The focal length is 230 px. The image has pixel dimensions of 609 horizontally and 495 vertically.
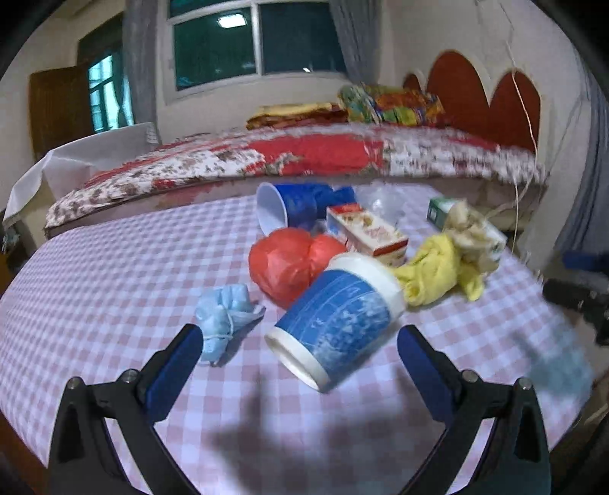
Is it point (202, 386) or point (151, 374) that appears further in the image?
point (202, 386)

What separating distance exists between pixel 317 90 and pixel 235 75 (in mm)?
743

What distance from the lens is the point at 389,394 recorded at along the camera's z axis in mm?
139

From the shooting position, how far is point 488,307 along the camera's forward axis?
180mm

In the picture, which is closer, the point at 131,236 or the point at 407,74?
the point at 131,236

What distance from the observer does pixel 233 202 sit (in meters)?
0.45

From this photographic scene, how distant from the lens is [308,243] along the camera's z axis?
0.22m

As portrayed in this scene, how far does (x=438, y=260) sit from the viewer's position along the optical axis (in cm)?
17.8

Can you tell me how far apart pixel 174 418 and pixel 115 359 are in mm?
100

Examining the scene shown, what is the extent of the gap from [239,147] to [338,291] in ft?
1.62

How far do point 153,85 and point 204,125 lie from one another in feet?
2.31

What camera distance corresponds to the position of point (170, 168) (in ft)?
1.54

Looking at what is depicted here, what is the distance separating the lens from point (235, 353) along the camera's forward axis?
0.18m

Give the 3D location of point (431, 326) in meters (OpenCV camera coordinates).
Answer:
(0.120, 0.061, 0.180)

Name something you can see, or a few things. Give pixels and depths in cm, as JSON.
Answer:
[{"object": "table", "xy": [113, 274], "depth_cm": 28.0}, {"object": "blue-and-white paper cup", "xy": [337, 318], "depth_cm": 13.6}, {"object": "crumpled blue face mask", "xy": [225, 313], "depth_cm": 17.7}, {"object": "red plastic bag", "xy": [289, 259], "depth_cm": 20.6}, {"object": "yellow cloth", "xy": [437, 272], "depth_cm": 17.7}]

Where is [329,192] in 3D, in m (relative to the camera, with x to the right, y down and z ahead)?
(0.047, -0.101, 0.339)

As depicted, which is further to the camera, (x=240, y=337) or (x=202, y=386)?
(x=240, y=337)

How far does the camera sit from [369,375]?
0.507 ft
